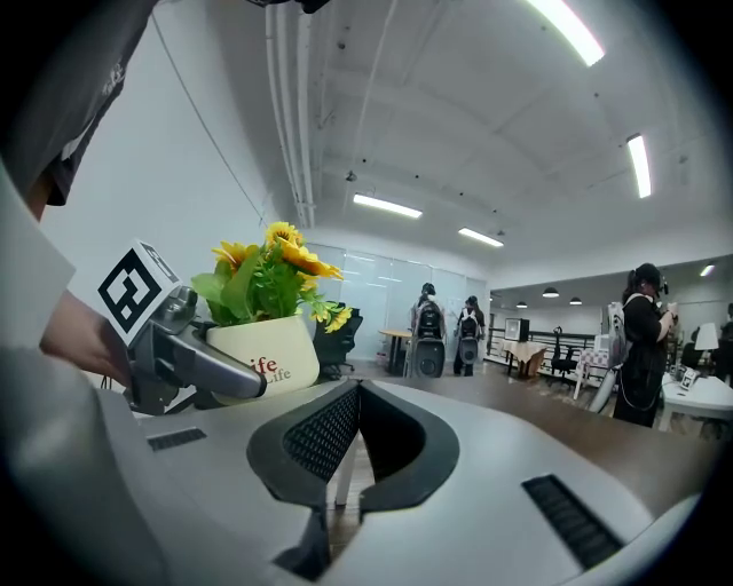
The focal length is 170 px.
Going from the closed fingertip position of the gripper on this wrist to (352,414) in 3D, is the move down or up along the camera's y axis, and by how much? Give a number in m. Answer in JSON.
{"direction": "down", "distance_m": 0.034}

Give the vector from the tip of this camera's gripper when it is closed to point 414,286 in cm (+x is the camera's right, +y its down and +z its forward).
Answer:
(112.0, -17.9, 375.8)

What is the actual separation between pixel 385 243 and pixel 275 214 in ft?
7.572

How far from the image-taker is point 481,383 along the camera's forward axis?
27.43 inches

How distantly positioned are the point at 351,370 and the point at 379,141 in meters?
3.735

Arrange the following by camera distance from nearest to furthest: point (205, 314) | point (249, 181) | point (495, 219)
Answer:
point (205, 314) → point (249, 181) → point (495, 219)

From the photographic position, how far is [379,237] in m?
3.760

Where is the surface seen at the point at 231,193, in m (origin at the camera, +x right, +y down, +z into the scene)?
(-1.245, -0.920, 1.255)

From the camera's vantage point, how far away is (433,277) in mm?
3986

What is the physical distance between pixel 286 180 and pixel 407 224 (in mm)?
2736

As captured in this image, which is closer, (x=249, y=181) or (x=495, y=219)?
(x=249, y=181)

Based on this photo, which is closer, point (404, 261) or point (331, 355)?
point (331, 355)

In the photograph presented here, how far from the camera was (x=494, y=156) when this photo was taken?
1917mm

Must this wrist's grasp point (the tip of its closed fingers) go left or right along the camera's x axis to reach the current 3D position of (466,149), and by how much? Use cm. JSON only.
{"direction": "right", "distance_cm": 155.8}

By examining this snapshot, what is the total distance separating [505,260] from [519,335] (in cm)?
239.0

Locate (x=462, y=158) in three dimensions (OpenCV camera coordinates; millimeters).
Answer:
(1563, -2161, 2170)

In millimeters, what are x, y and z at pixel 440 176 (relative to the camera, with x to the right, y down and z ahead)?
(1380, -2124, 2696)

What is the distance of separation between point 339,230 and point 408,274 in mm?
1801

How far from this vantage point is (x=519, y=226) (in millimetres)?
3311

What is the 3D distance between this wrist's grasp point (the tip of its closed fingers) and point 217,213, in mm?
1753

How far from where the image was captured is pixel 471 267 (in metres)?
4.264

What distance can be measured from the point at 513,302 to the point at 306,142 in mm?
6281

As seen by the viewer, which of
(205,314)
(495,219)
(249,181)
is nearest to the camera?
(205,314)

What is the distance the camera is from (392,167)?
2723 mm

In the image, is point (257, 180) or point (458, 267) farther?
point (458, 267)

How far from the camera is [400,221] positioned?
12.659 ft

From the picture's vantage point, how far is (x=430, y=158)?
2.348 m
